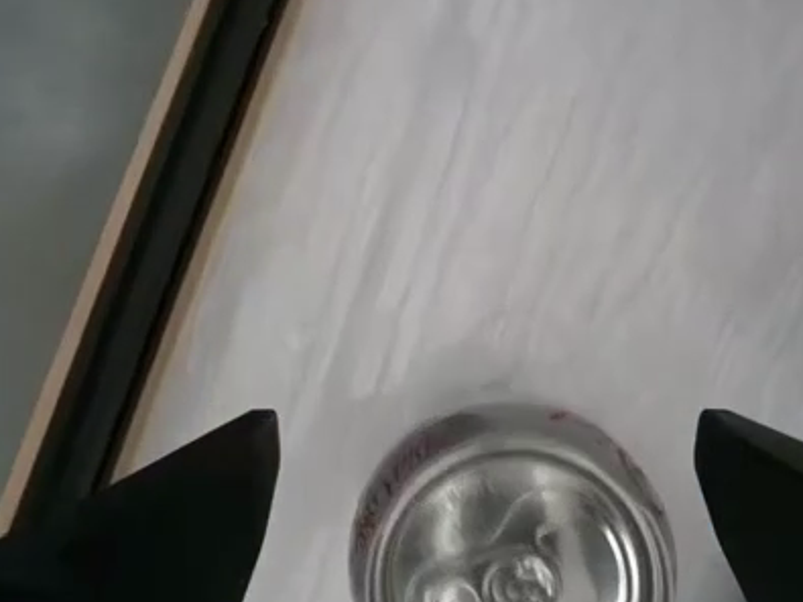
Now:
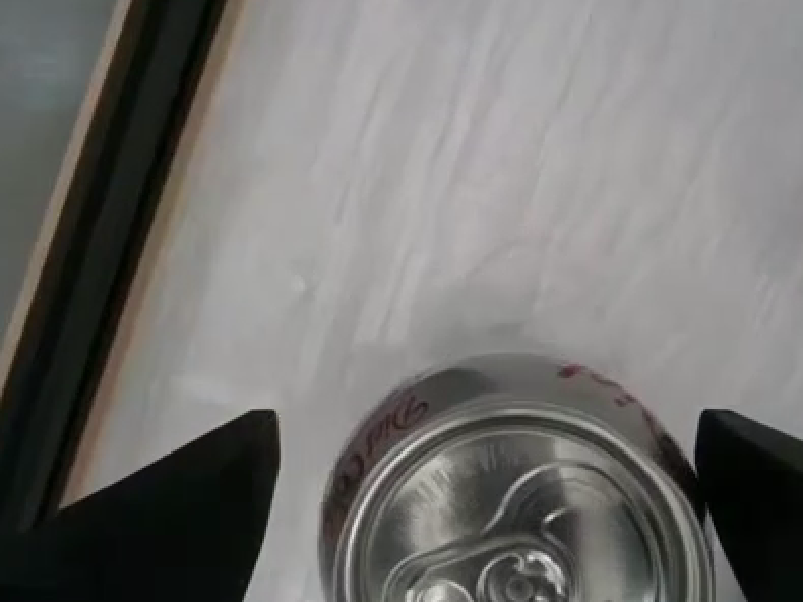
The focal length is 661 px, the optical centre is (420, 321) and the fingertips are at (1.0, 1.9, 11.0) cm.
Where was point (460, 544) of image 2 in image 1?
[469, 553]
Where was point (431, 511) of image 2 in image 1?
[446, 526]
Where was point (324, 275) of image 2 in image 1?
[328, 334]
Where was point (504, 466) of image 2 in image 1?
[506, 490]
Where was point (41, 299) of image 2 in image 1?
[86, 345]
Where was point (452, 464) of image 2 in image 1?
[464, 488]
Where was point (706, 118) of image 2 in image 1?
[674, 196]
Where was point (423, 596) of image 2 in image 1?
[439, 596]
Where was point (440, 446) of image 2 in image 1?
[455, 472]
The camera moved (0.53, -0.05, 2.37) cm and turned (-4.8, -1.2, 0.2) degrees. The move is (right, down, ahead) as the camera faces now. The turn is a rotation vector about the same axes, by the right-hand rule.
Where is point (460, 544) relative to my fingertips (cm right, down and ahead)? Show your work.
In image 1: (469, 553)
Lens distortion: small
Corrected for the turn = (469, 553) rotated by (4.8, 1.2, -0.2) degrees = (482, 493)
Shift in y = 493 - 544 = -51 px
Pixels from centre = 493 - 321 = 172 px
Depth = (focal length * move down - pixels from centre * move ahead) / shift = (661 * (-0.05) - 172 * 2.37) / (-51) = (-33.05 - 407.64) / (-51) = -440.69 / (-51) = 8.6 cm
Right of the camera = (x - centre x) * depth / focal length = (460 - 420) * 8.6 / 661 = 0.5 cm
Down from the camera = (y - centre y) * depth / focal length = (544 - 321) * 8.6 / 661 = 2.9 cm
Offset = (right, down, depth) - fingertips = (0.5, 2.9, 8.6) - (1.0, 1.9, 11.0) = (-0.5, 1.0, -2.4) cm
Between the fingers? maybe
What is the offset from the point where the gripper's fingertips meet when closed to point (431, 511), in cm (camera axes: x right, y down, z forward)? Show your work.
In image 1: (446, 526)
Lens distortion: small
Corrected for the turn = (446, 526) rotated by (4.8, 1.2, -0.2) degrees = (460, 467)
Shift in y = 467 - 511 = -44 px
Pixels from centre = 467 - 321 = 146 px
Depth = (focal length * move down - pixels from centre * move ahead) / shift = (661 * (-0.05) - 146 * 2.37) / (-44) = (-33.05 - 346.02) / (-44) = -379.07 / (-44) = 8.6 cm
Right of the camera = (x - centre x) * depth / focal length = (431 - 420) * 8.6 / 661 = 0.1 cm
Down from the camera = (y - centre y) * depth / focal length = (511 - 321) * 8.6 / 661 = 2.5 cm
Offset = (right, down, depth) - fingertips = (0.1, 2.5, 8.6) - (1.0, 1.9, 11.0) = (-0.9, 0.6, -2.4) cm
Between the fingers? yes
